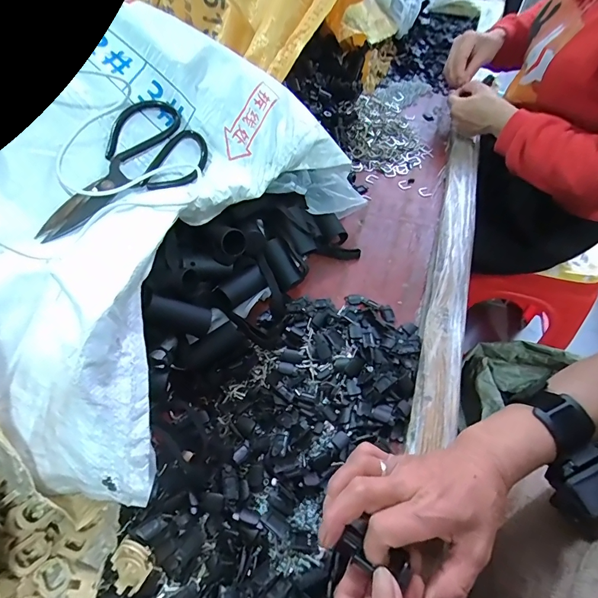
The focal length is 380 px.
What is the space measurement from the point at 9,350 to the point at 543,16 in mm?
862

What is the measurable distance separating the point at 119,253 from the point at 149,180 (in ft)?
0.446

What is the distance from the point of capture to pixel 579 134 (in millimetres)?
508

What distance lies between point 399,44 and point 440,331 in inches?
29.03

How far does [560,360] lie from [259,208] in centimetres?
70.3

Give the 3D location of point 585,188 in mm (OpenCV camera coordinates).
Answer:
(387, -149, 512)

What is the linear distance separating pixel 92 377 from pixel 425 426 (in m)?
0.288

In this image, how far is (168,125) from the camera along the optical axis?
44.4 centimetres

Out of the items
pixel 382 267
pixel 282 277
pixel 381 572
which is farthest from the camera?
pixel 382 267

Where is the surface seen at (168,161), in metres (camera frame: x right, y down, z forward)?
(-0.153, -0.161, 0.444)

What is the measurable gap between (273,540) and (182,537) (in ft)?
0.238

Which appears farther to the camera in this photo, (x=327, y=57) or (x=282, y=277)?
(x=327, y=57)

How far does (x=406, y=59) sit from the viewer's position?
836 millimetres

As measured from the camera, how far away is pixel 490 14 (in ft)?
3.103

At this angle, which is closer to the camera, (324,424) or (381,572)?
(381,572)

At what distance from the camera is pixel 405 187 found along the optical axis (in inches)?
23.93

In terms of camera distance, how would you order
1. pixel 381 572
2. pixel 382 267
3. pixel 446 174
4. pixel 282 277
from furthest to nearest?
pixel 446 174 → pixel 382 267 → pixel 282 277 → pixel 381 572

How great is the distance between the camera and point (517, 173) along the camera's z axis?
595mm

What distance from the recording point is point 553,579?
283 millimetres

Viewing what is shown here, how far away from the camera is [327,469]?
33.8cm

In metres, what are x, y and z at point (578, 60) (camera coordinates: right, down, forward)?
(0.381, -0.326, 0.518)

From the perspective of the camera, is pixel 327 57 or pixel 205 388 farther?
pixel 327 57

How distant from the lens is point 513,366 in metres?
0.860
